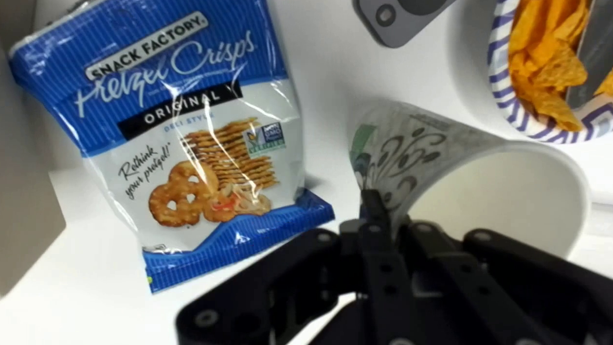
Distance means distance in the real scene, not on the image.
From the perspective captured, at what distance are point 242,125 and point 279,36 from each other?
0.06 metres

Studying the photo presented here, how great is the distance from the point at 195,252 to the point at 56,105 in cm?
11.9

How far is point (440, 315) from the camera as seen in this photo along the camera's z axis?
89 mm

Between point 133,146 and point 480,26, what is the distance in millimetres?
234

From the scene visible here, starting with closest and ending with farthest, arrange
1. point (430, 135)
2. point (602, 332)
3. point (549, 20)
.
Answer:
point (602, 332) < point (430, 135) < point (549, 20)

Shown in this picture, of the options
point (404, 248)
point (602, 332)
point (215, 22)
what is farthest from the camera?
point (215, 22)

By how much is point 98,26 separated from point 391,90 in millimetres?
176

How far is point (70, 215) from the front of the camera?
0.803 feet

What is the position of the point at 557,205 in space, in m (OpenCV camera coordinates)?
(0.113, 0.015, 0.160)

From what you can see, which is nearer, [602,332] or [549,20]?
[602,332]

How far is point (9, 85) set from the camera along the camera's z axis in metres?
0.17

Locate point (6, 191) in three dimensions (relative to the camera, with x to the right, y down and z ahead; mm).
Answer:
(-133, 9, 161)

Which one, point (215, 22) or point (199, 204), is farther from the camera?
point (199, 204)

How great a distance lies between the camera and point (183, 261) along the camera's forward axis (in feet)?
0.80

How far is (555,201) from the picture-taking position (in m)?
0.16

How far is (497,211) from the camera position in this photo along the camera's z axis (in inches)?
7.38

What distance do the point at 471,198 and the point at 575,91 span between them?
12.5cm

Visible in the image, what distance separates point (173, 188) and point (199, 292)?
0.10 metres

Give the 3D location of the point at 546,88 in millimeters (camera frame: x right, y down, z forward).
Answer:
(167, -58, 247)

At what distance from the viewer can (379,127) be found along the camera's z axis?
0.20m

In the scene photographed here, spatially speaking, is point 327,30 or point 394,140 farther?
point 327,30

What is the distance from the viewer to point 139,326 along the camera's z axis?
0.951ft

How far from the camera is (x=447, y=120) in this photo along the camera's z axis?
0.17m
